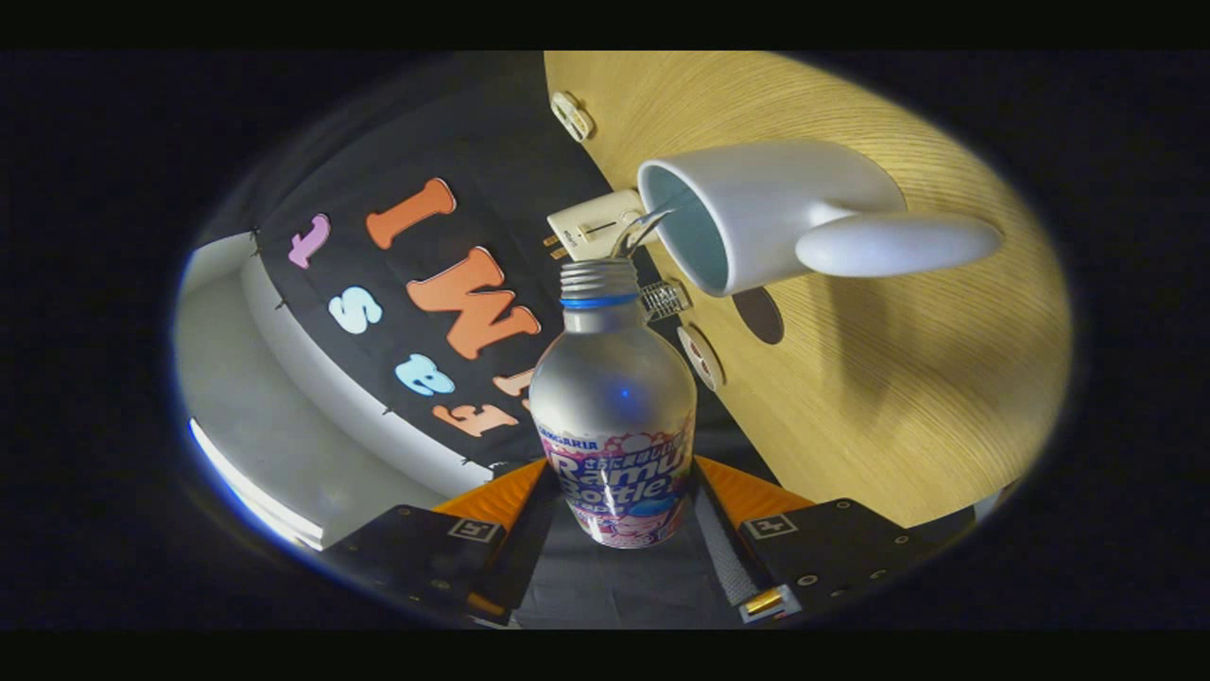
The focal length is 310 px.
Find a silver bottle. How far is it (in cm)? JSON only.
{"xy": [611, 386], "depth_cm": 9.9}
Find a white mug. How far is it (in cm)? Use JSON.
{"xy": [791, 211], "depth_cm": 8.4}
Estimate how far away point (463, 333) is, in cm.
94.8
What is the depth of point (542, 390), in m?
0.11
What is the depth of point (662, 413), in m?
0.10
